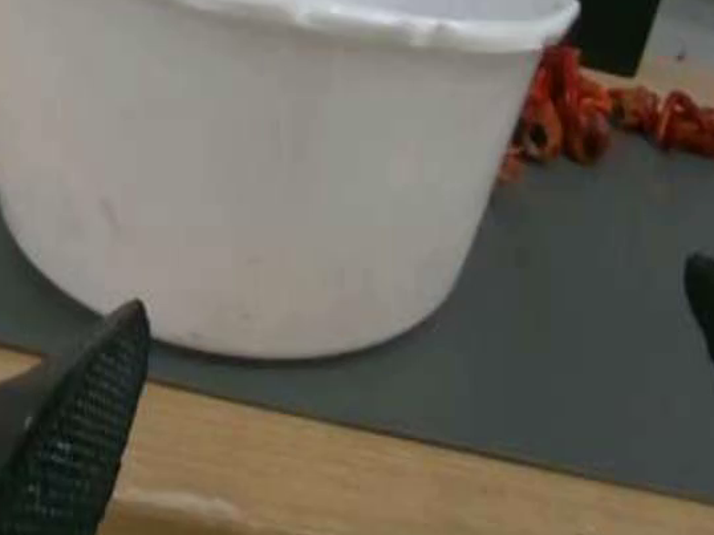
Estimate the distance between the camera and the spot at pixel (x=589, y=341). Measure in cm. 25.7 cm
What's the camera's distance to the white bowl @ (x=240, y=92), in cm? 15.7 cm
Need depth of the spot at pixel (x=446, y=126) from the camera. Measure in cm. 18.2 cm
